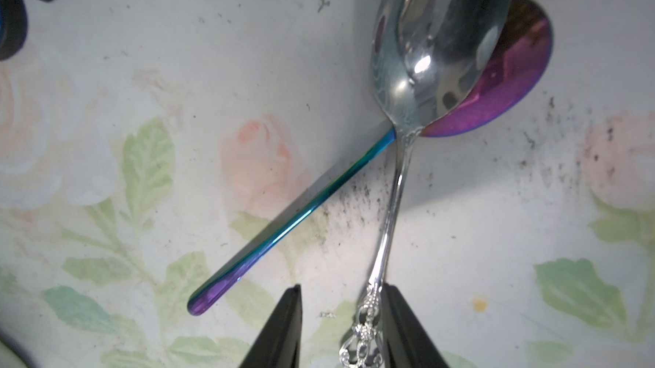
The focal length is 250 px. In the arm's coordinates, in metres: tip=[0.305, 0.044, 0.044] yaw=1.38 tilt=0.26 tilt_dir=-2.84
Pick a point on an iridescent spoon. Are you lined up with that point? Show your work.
Iridescent spoon: at (516, 66)
Going straight down, the gripper lands at: (342, 242)
Gap right in the image ≈ 0.060 m
Gap up in the image ≈ 0.079 m
Image right, in the arm's axes = (cos(yaw), sin(yaw)) = (cos(1.38), sin(1.38)) = (0.190, 0.982)
Image up, in the arm's axes = (-sin(yaw), cos(yaw)) = (-0.982, 0.190)
Move = gap right * image right + gap up * image up = 0.060 * (0.190, 0.982) + 0.079 * (-0.982, 0.190) = (-0.066, 0.074) m
Goal = tip + move = (0.305, 0.044) + (-0.066, 0.074) = (0.239, 0.118) m
Length of the move = sqrt((-0.066)^2 + 0.074^2) = 0.099 m
Lined up (within 0.02 m)? 0.099 >= 0.02, so no
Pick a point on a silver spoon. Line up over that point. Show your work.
Silver spoon: at (440, 18)
Going straight down, the gripper lands at: (342, 242)
Gap right in the image ≈ 0.031 m
Gap up in the image ≈ 0.092 m
Image right, in the arm's axes = (cos(yaw), sin(yaw)) = (cos(1.38), sin(1.38)) = (0.190, 0.982)
Image up, in the arm's axes = (-sin(yaw), cos(yaw)) = (-0.982, 0.190)
Move = gap right * image right + gap up * image up = 0.031 * (0.190, 0.982) + 0.092 * (-0.982, 0.190) = (-0.084, 0.048) m
Goal = tip + move = (0.305, 0.044) + (-0.084, 0.048) = (0.221, 0.092) m
Length of the move = sqrt((-0.084)^2 + 0.048^2) = 0.097 m
Lined up to begin with (within 0.02 m)? 0.097 >= 0.02, so no
